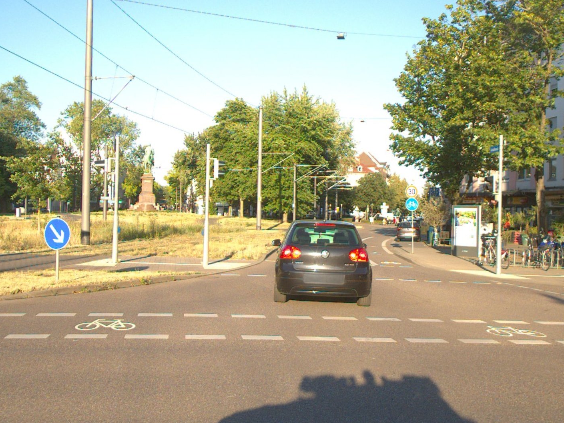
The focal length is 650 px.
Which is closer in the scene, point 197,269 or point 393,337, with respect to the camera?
point 393,337

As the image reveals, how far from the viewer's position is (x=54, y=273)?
14.9 metres

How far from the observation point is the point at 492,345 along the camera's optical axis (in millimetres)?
7994

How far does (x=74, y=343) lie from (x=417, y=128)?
3656cm

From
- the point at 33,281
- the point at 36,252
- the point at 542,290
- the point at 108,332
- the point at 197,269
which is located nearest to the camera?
the point at 108,332

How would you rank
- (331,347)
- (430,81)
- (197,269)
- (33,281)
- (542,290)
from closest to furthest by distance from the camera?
(331,347) → (33,281) → (542,290) → (197,269) → (430,81)

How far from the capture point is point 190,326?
8.53 metres

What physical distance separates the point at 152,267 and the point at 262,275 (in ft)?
10.4

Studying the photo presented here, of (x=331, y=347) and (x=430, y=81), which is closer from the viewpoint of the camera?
(x=331, y=347)

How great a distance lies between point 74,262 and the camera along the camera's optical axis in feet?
59.7

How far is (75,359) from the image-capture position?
6.53m

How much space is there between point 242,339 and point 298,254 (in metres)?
3.37

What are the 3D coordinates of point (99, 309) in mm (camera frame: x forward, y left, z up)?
(9838, 2790, -1436)

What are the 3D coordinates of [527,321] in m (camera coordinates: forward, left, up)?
(10.31, -3.87, -1.65)

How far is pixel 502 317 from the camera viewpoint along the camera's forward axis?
34.5ft

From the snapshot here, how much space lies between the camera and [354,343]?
7.82 meters

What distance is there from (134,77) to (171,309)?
19.6 meters

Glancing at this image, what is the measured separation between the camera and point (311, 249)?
10.7 metres

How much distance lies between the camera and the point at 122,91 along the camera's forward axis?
1097 inches

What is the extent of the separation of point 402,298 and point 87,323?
651 centimetres

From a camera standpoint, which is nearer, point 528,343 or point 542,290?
point 528,343

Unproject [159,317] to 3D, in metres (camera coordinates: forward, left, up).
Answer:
(9.22, 1.76, -1.44)

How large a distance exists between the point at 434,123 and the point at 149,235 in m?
17.8
